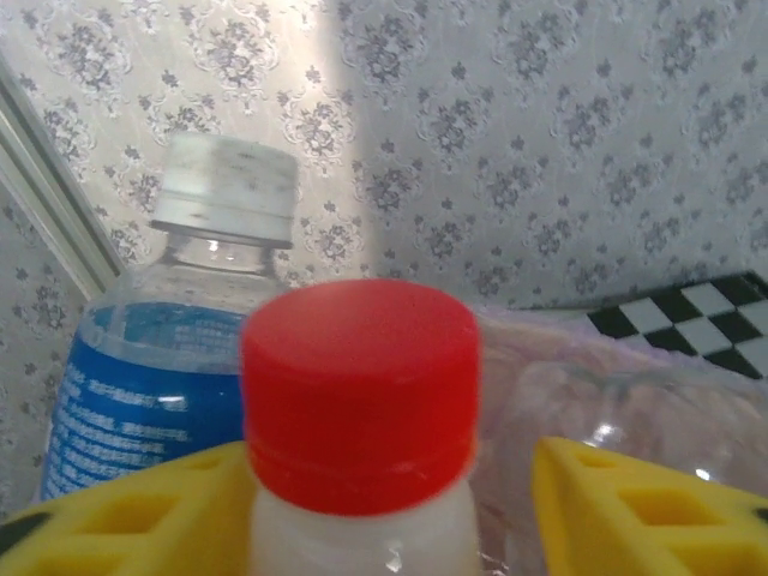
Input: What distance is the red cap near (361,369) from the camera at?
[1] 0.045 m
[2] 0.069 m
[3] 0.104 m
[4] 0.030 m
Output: 2
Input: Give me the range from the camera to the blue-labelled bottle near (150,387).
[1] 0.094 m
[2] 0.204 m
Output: 1
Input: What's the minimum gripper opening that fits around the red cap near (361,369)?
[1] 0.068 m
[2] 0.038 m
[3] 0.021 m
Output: 2
